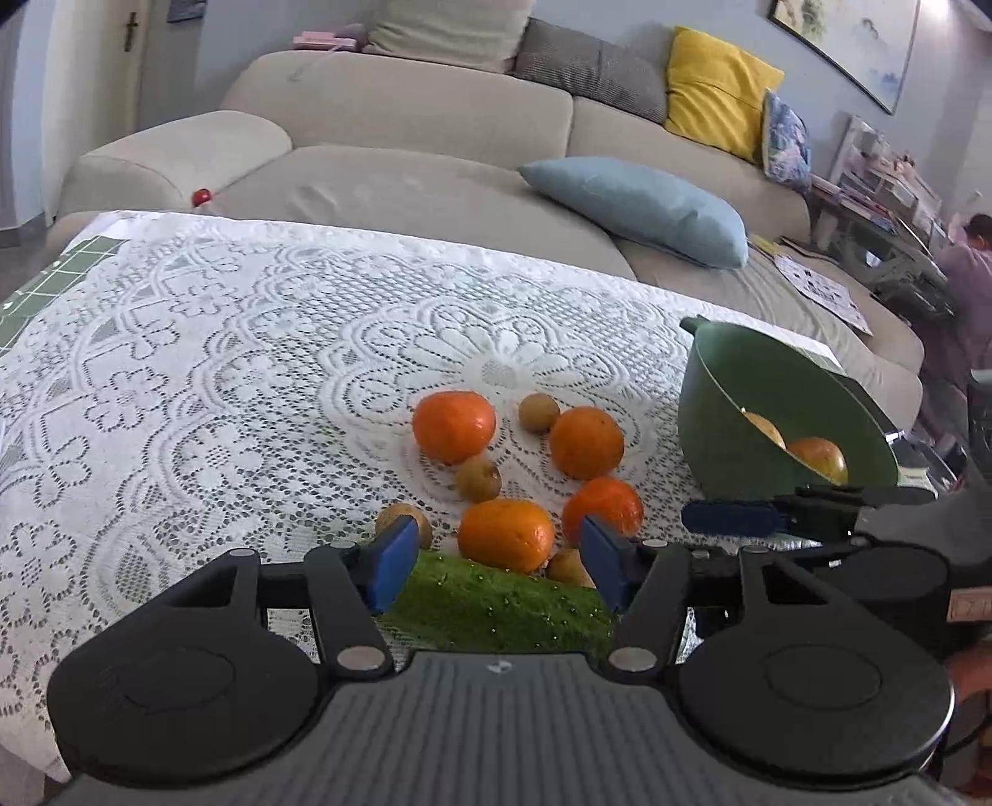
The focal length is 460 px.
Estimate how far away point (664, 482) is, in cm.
30.3
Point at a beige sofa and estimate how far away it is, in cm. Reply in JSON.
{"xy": [403, 105], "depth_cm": 101.0}
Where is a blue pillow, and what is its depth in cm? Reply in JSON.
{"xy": [638, 207], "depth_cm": 73.9}
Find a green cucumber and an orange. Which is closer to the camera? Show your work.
Green cucumber: at (496, 605), depth ≈ 16.9 cm
Orange: at (506, 526), depth ≈ 20.1 cm
Depths: 16.9 < 20.1
Closer: green cucumber
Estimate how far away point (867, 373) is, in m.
0.825
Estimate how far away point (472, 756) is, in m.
0.042
